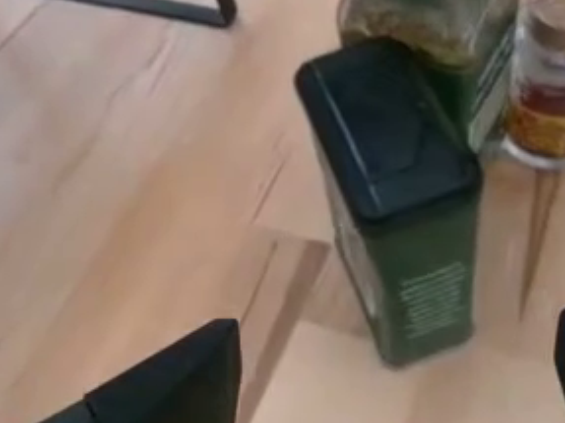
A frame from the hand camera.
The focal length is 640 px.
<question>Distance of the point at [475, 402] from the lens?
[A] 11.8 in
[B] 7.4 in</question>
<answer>[B] 7.4 in</answer>
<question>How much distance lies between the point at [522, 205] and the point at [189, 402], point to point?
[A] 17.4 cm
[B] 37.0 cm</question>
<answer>[A] 17.4 cm</answer>
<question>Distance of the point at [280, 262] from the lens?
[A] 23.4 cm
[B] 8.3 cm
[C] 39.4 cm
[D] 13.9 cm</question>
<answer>[A] 23.4 cm</answer>
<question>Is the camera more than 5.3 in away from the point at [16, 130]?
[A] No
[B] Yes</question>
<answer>[B] Yes</answer>
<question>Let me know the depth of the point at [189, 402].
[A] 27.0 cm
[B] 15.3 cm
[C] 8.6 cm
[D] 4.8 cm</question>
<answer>[C] 8.6 cm</answer>
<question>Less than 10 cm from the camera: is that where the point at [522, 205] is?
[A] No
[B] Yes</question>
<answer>[A] No</answer>
